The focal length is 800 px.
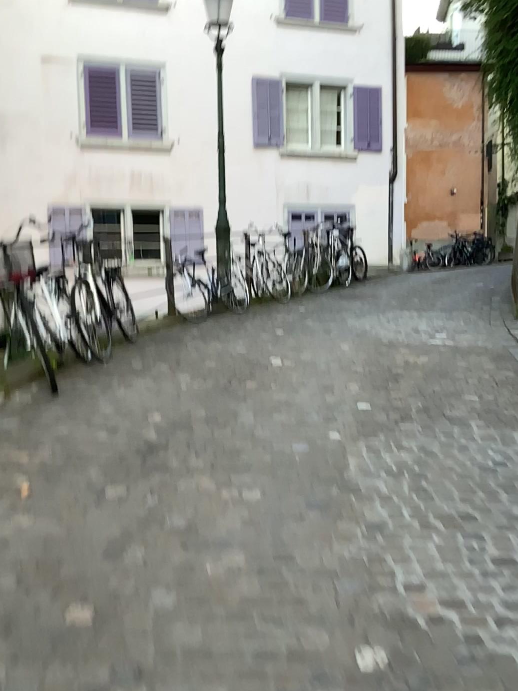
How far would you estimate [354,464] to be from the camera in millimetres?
3837

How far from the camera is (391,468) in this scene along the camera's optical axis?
3789mm

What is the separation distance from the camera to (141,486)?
352cm

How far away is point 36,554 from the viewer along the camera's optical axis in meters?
2.89

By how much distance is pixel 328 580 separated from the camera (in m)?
2.72

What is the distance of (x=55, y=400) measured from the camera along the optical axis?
4825 millimetres

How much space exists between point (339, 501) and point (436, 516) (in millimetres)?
410

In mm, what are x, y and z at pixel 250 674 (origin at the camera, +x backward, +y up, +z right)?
(-2215, -905, -25)

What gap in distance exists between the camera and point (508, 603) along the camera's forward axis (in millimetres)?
2577

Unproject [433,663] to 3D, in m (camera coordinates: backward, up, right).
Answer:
(-2.26, -0.90, 0.49)

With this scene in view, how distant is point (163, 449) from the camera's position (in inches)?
158

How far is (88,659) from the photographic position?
2.26 meters

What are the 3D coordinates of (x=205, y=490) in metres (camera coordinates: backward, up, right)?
(-3.49, -0.63, -0.24)
